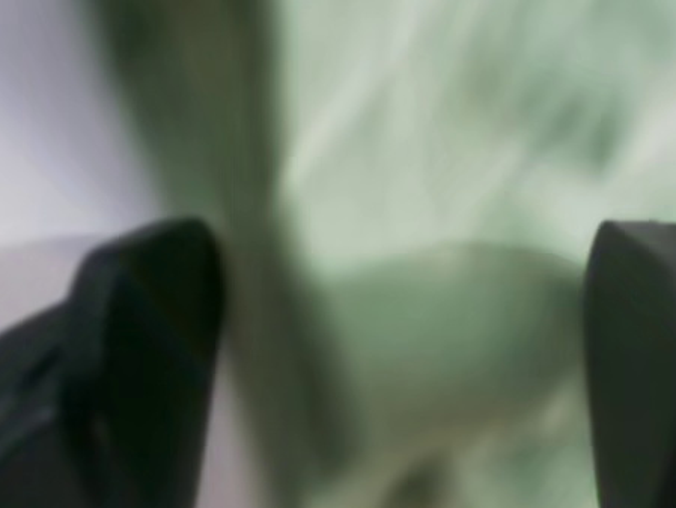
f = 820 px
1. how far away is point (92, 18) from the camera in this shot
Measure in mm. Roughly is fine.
Roughly 114 millimetres.
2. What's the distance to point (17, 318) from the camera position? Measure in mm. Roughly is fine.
Roughly 112 millimetres.
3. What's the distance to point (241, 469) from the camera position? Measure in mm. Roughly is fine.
Roughly 110 millimetres.
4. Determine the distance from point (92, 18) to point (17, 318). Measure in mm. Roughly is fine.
Roughly 41 millimetres.
